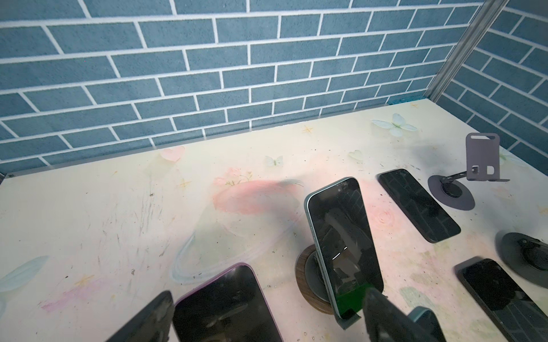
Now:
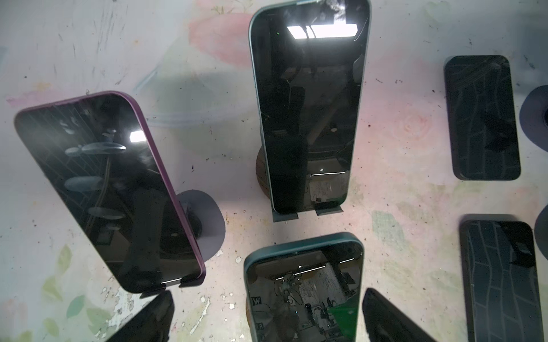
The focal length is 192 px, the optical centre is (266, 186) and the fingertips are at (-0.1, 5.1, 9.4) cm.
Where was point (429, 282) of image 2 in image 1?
[475, 336]
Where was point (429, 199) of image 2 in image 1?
[427, 265]
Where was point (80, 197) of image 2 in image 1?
out of view
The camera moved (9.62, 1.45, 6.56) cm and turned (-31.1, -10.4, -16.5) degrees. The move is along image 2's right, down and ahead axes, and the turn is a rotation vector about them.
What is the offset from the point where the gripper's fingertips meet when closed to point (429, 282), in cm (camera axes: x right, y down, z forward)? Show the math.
Match in image 1: (475, 336)
Lens distortion: small, but non-square pixels can throw off triangulation
Depth ≈ 21.9 cm
Right of the camera ≈ 18.6 cm
Down from the camera ≈ 10.1 cm
From the fingertips = (right, down, depth) - fingertips = (18.6, 10.1, 21.9) - (-0.1, 5.1, 9.4) = (18.7, 5.0, 12.5) cm
Between the fingers? no
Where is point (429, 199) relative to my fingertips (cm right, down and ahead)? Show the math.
Match in image 1: (427, 265)
Lens distortion: small, but non-square pixels can throw off triangulation
Depth ≈ 23.0 cm
Right of the camera ≈ 19.6 cm
Down from the camera ≈ 1.4 cm
From the fingertips = (right, down, depth) - fingertips = (19.6, 1.4, 23.0) - (-0.1, 5.1, 9.4) = (19.7, -3.7, 13.6) cm
Between the fingers? no
